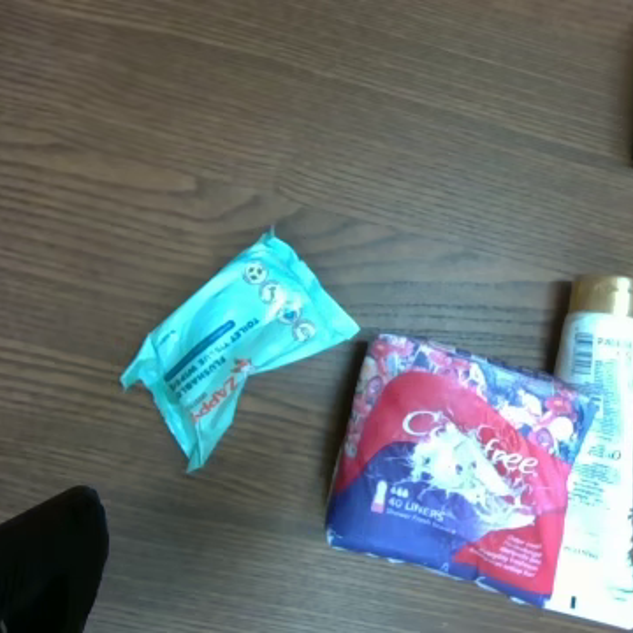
the teal packet forward separation from the gripper tips along the tool axis (millimeters): 226
gripper advance to level with the white printed plastic tube (millimeters): 232
sideways move to the teal packet (millimeters): 76 left
